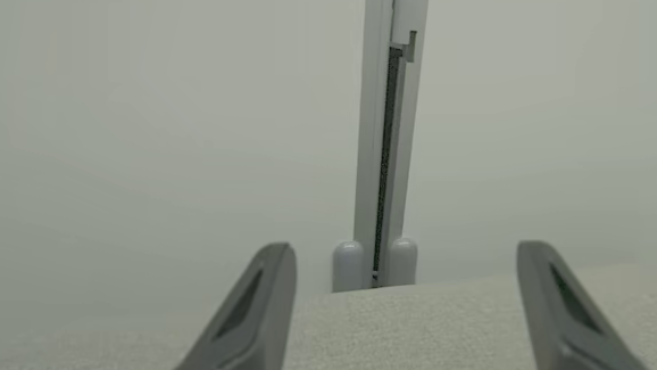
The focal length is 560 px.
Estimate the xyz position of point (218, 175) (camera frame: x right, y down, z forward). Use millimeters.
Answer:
(-120, -9, 656)

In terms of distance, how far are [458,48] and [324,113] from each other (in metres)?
0.174

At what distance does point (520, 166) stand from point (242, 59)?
0.376m

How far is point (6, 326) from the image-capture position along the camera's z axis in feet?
2.212

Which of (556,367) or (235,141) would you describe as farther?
(235,141)

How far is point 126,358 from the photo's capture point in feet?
1.080

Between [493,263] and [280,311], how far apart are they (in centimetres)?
73.0

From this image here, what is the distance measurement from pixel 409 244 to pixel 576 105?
28.8 centimetres

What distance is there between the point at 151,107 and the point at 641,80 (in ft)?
1.989

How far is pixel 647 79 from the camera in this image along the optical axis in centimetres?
70.2

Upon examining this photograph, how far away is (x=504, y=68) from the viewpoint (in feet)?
2.188

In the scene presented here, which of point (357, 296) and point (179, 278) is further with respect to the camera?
point (179, 278)

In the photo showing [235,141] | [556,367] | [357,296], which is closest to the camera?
[556,367]

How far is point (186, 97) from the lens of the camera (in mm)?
616

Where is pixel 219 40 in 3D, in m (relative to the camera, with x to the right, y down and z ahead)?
(-0.107, -0.146, 0.601)

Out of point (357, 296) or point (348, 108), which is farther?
point (348, 108)

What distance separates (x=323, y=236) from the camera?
71.1 centimetres

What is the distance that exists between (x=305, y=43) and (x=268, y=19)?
4.4cm

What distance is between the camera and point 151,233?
66.6cm

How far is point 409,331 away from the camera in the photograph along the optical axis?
34.7 cm

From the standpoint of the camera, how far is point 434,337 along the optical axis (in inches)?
13.30

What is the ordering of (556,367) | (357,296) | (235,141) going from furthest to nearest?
(235,141), (357,296), (556,367)

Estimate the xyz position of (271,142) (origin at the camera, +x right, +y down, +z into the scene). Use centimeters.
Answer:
(-6.2, -4.7, 65.2)
